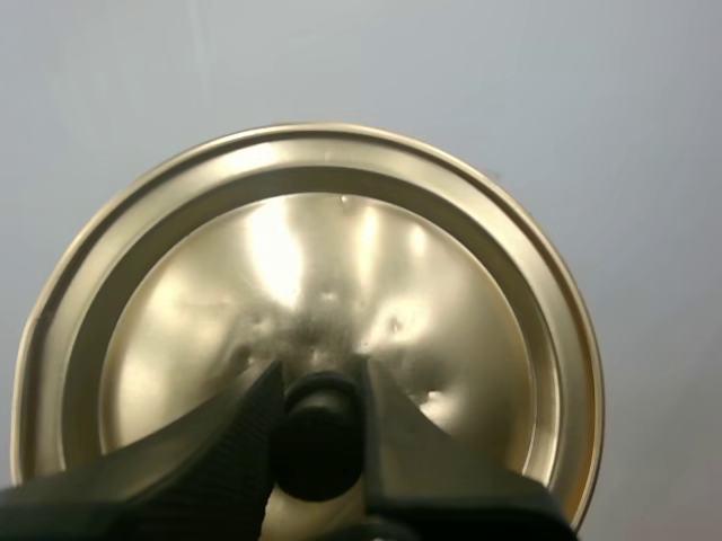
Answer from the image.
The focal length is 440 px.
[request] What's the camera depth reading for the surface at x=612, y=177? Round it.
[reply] Somewhere near 30 cm.
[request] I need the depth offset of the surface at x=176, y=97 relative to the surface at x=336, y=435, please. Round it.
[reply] The surface at x=176, y=97 sits 19 cm further back.
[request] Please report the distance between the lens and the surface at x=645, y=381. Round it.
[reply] It's about 32 cm away.
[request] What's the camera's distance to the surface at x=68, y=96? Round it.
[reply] The surface at x=68, y=96 sits about 28 cm away.
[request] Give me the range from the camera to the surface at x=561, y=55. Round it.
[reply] The depth is 29 cm.
